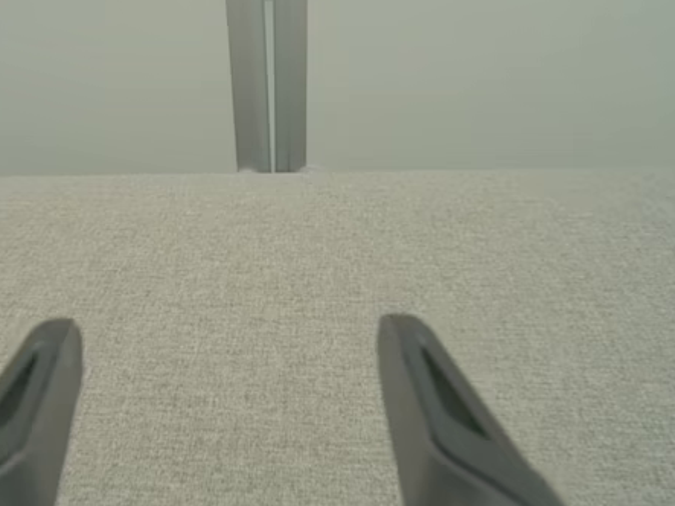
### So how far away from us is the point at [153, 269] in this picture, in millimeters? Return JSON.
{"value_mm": 360}

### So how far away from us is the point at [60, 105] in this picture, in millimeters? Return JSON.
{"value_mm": 748}

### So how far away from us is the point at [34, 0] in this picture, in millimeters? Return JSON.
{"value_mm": 697}

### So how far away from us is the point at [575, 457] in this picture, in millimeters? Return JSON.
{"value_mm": 270}

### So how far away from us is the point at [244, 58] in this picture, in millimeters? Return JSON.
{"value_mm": 739}

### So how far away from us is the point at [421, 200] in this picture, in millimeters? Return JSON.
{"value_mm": 447}

